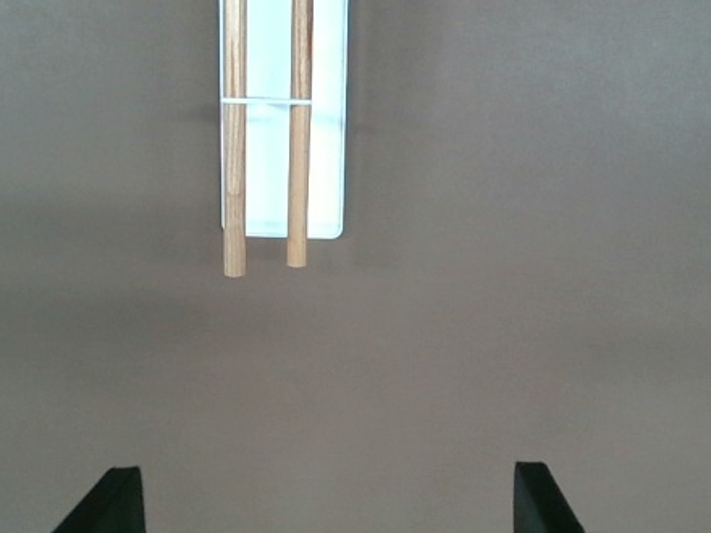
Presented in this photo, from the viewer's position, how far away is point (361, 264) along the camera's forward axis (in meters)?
0.569

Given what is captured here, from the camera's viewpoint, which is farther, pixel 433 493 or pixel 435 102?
pixel 433 493

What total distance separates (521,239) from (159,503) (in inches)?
17.06

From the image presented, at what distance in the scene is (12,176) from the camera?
547 mm

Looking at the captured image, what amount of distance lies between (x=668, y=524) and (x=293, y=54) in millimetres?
589

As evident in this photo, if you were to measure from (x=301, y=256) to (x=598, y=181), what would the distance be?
0.281 m

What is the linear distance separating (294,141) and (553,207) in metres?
0.253

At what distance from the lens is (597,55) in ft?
1.719

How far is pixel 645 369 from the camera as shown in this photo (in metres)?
0.598

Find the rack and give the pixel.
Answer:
(280, 88)

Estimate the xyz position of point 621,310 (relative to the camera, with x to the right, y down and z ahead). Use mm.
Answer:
(250, 41, 583)

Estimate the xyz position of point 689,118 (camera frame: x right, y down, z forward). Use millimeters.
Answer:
(295, -131, 538)

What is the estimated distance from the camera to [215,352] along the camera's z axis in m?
0.590

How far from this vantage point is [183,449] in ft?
2.015

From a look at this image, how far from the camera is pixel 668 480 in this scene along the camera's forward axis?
62.8 cm

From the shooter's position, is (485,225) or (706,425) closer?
(485,225)

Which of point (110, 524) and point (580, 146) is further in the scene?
point (580, 146)

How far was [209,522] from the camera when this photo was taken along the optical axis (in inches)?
24.97
